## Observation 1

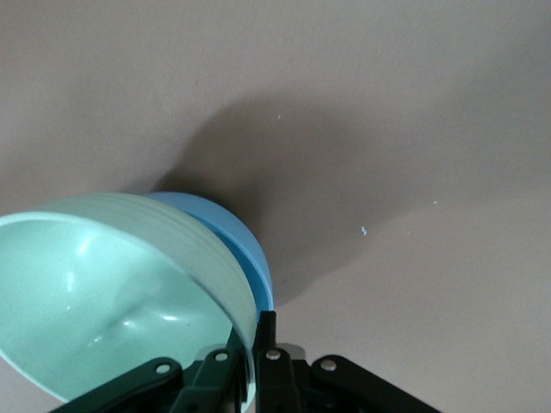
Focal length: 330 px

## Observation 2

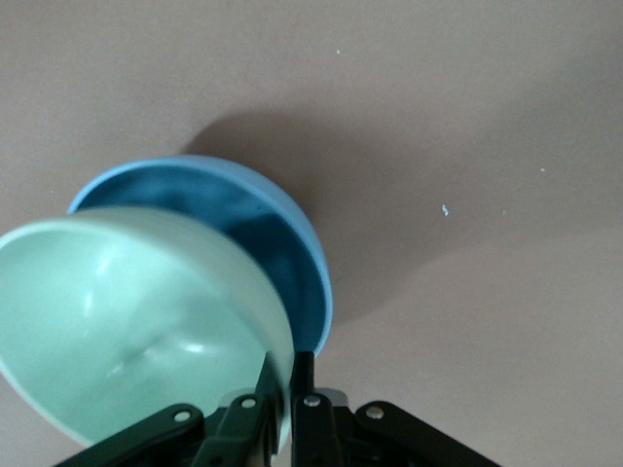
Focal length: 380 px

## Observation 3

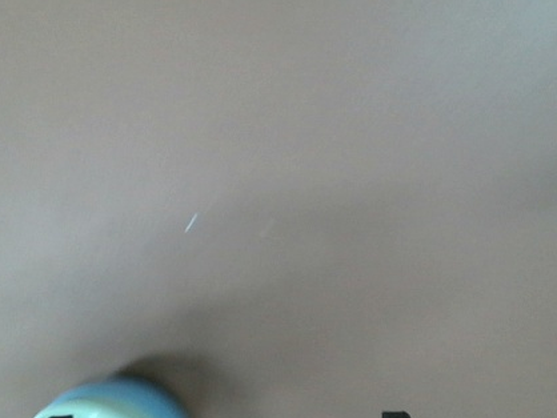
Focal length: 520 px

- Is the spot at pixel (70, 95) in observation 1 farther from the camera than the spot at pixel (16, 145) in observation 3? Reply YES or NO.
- NO
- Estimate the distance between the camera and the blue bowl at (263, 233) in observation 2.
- 203 mm
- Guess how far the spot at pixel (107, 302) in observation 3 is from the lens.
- 420 mm
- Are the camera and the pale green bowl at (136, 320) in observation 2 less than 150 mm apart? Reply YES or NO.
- NO
